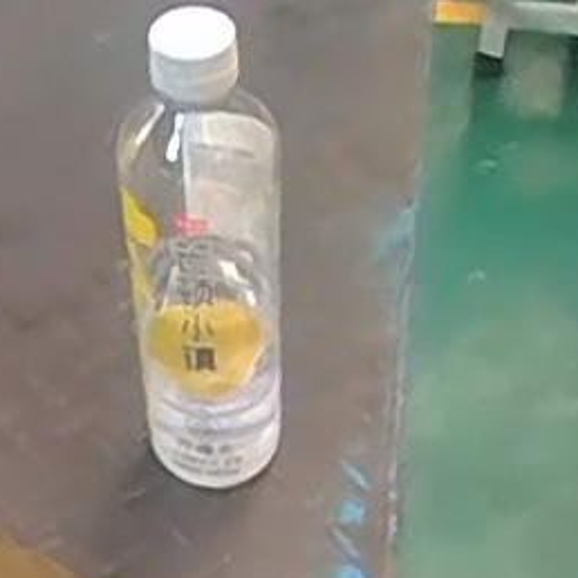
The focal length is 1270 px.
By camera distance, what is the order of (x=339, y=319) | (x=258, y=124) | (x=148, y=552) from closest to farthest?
1. (x=258, y=124)
2. (x=148, y=552)
3. (x=339, y=319)

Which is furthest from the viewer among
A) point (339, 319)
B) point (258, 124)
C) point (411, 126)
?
point (411, 126)

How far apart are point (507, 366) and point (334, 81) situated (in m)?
0.880

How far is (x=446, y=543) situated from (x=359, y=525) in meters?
0.848

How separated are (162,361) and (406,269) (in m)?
0.204

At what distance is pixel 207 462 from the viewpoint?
556mm

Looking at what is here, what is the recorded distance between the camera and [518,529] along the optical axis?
142.5 cm

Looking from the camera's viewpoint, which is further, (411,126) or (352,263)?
(411,126)

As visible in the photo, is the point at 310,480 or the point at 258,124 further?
the point at 310,480

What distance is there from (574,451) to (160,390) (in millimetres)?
1075

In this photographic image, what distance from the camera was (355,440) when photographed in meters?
0.592

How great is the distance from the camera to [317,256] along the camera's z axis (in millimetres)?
688

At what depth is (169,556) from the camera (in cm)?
54.2

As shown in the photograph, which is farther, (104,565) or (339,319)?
(339,319)

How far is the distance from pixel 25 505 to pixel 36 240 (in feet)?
0.650

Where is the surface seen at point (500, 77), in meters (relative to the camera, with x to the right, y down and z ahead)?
(0.346, -0.344, 2.179)

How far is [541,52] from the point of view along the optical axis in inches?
85.19

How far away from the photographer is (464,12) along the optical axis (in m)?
2.240

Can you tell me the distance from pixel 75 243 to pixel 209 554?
0.232 metres

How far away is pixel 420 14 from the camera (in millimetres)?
853

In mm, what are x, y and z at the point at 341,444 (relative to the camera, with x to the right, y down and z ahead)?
(25, 73, 591)

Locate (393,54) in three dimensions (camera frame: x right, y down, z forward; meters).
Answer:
(0.063, -0.143, 0.813)

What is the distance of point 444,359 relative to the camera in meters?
1.615
